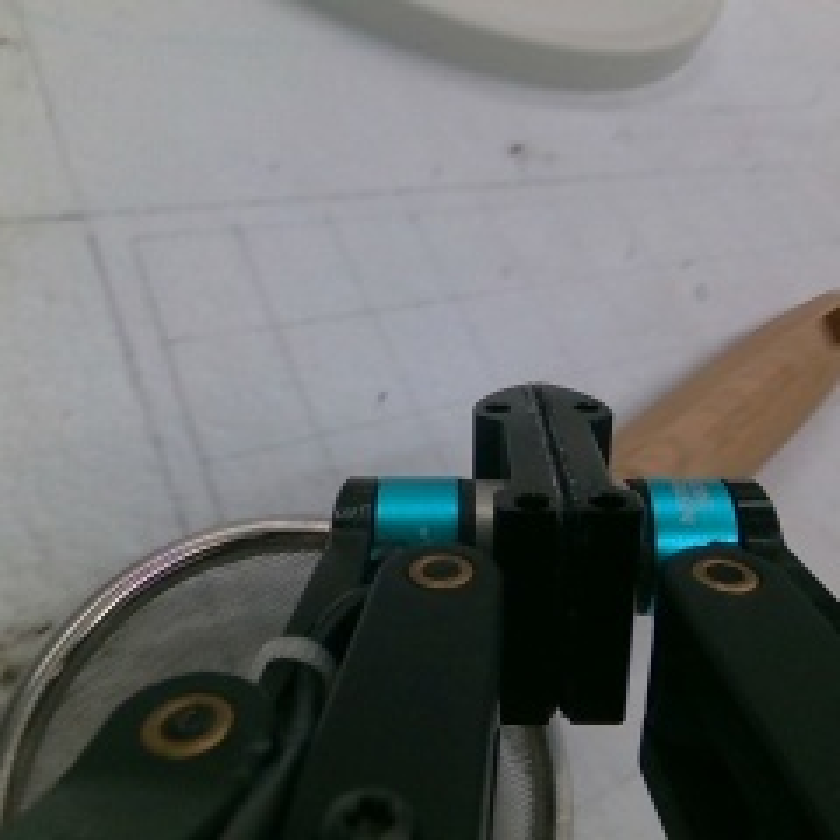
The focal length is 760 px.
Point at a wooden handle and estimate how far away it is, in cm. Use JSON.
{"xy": [715, 428], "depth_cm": 14.1}
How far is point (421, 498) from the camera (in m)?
0.083
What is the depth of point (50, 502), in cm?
10.9
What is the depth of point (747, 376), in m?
0.159
